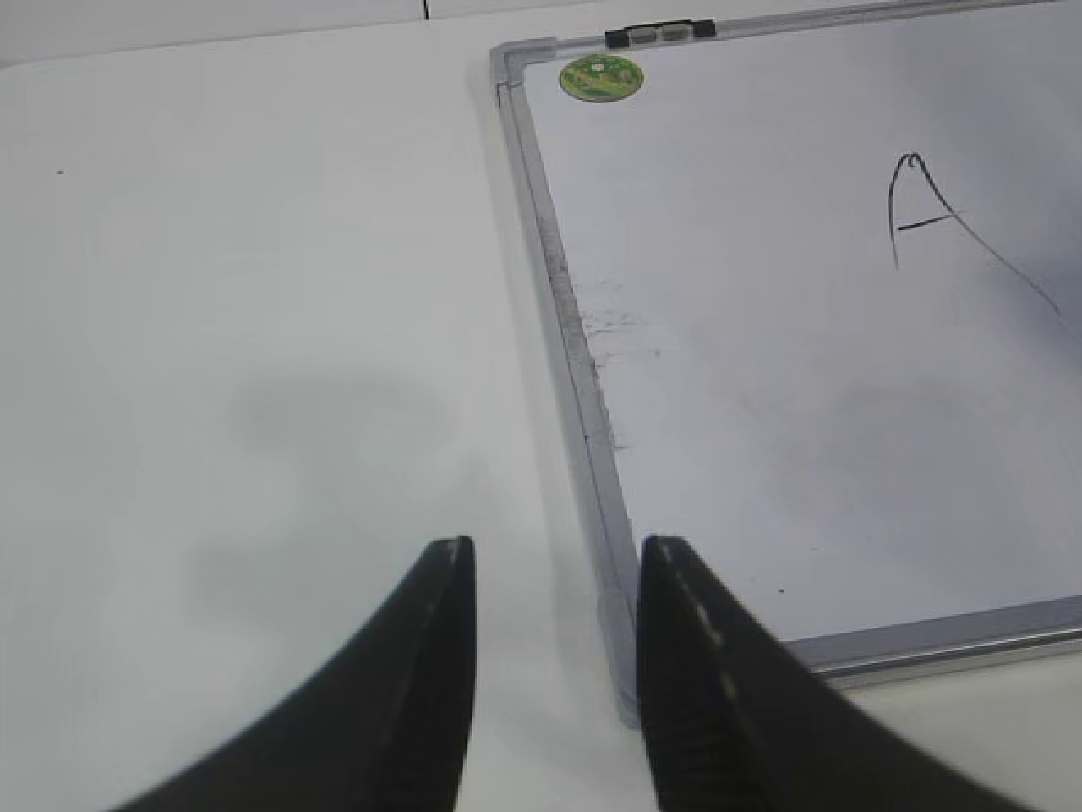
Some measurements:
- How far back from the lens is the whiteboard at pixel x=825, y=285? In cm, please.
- Around 42.0 centimeters
